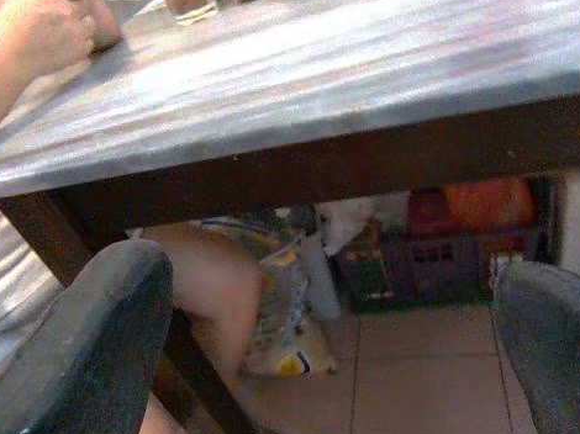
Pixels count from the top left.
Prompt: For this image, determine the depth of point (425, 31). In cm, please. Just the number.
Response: 38.6

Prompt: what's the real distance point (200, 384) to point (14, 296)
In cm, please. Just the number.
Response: 26.7

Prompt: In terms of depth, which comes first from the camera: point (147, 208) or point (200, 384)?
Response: point (147, 208)

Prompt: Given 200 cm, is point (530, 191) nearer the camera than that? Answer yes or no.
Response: Yes

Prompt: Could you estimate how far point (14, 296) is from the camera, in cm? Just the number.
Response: 63.2

